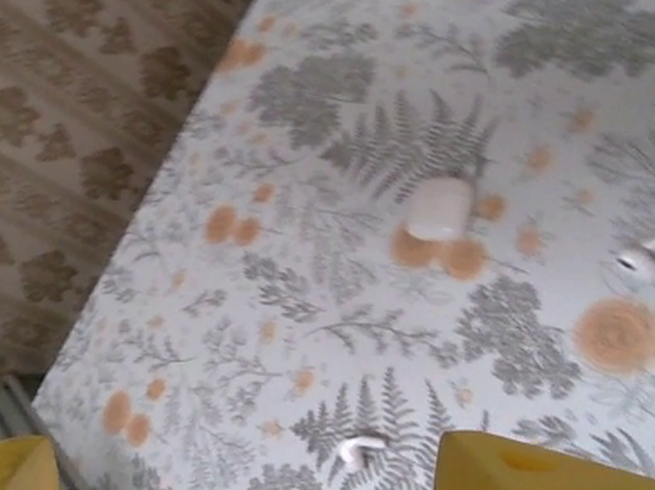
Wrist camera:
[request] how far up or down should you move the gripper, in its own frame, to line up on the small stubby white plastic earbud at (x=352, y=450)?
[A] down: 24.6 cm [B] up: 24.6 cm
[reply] [A]
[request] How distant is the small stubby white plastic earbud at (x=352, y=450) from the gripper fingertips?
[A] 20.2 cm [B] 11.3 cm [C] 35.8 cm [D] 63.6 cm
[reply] [C]
